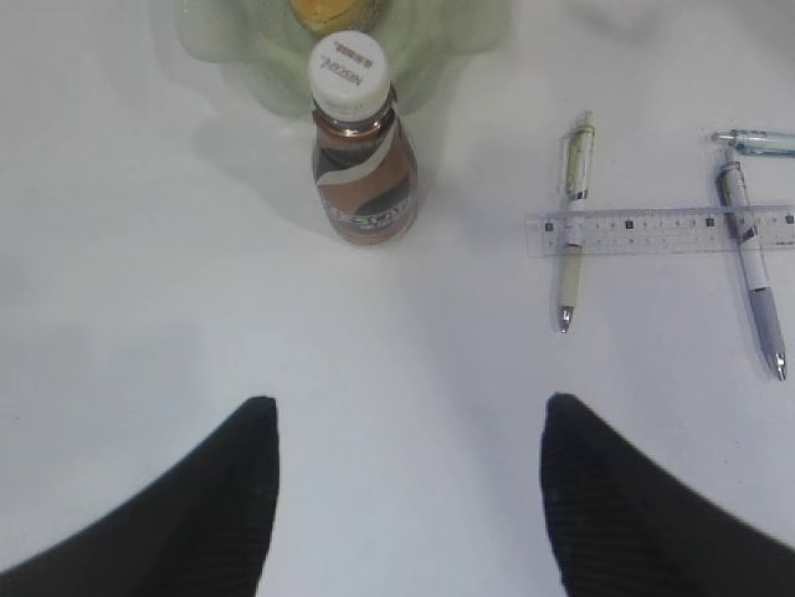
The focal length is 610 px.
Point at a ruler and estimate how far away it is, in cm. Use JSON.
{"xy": [688, 229], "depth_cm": 39.1}
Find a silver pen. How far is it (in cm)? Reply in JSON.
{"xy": [733, 187], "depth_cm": 39.3}
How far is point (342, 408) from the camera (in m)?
0.37
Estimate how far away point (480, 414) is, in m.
0.37
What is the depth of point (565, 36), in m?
0.43
